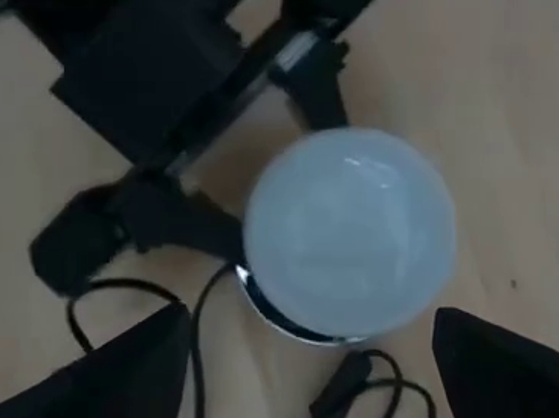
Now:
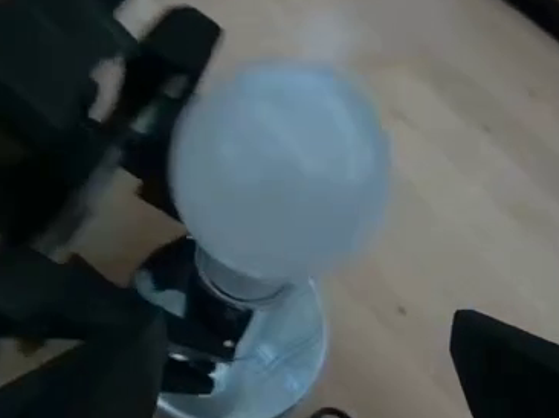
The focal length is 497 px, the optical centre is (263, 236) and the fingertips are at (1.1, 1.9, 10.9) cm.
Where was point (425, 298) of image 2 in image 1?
[542, 278]
